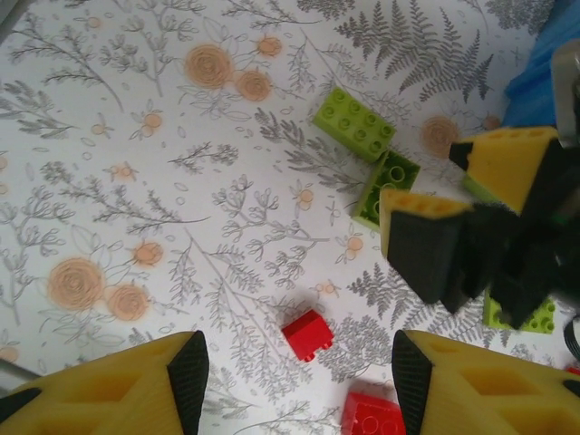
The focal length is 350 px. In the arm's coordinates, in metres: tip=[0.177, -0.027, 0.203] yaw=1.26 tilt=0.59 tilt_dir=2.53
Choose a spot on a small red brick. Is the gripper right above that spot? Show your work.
Small red brick: at (306, 333)
Spot straight below the gripper: (251, 288)
Offset right in the picture ≈ 0.038 m
Offset up in the picture ≈ -0.032 m
Picture right, in the arm's axes = (cos(yaw), sin(yaw)) = (cos(1.26), sin(1.26)) = (0.306, 0.952)
Picture up, in the arm's axes = (-sin(yaw), cos(yaw)) = (-0.952, 0.306)
Move = offset right * picture right + offset up * picture up = 0.038 * (0.306, 0.952) + (-0.032) * (-0.952, 0.306) = (0.042, 0.026) m
New position = tip + move = (0.177, -0.027) + (0.042, 0.026) = (0.219, -0.001) m
Distance to move = sqrt(0.042^2 + 0.026^2) = 0.049 m
Lined up (within 0.02 m)? 0.049 >= 0.02, so no
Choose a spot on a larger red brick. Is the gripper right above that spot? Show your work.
Larger red brick: at (372, 417)
Spot straight below the gripper: (251, 288)
Offset right in the picture ≈ 0.089 m
Offset up in the picture ≈ -0.098 m
Picture right, in the arm's axes = (cos(yaw), sin(yaw)) = (cos(1.26), sin(1.26)) = (0.306, 0.952)
Picture up, in the arm's axes = (-sin(yaw), cos(yaw)) = (-0.952, 0.306)
Move = offset right * picture right + offset up * picture up = 0.089 * (0.306, 0.952) + (-0.098) * (-0.952, 0.306) = (0.121, 0.055) m
New position = tip + move = (0.177, -0.027) + (0.121, 0.055) = (0.298, 0.028) m
Distance to move = sqrt(0.121^2 + 0.055^2) = 0.133 m
Lined up (within 0.02 m)? 0.133 >= 0.02, so no
